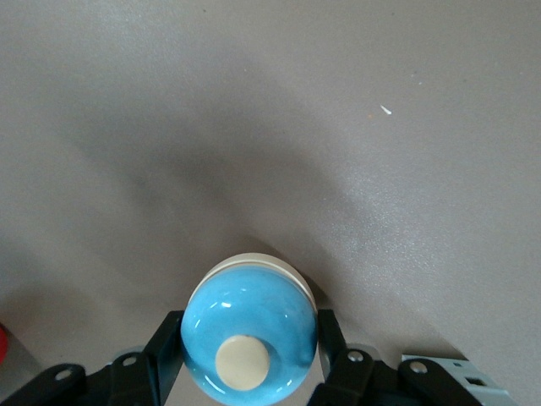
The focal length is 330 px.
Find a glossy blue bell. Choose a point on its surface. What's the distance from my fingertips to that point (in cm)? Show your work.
Where the fingertips would meet: pixel (251, 323), depth ≈ 16.4 cm
Glossy blue bell: pixel (250, 334), depth ≈ 12.1 cm
Ahead = object depth - fingertip depth = 12.1 - 16.4 = -4.3 cm
Right of the fingertips ≈ 0.3 cm
Down from the fingertips ≈ -1.2 cm
Distance = sqrt(ahead^2 + right^2 + down^2) = sqrt((-4.3)^2 + 0.3^2 + (-1.2)^2) = 4.5 cm
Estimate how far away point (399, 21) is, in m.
0.159
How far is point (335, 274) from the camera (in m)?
0.169
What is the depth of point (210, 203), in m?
0.169
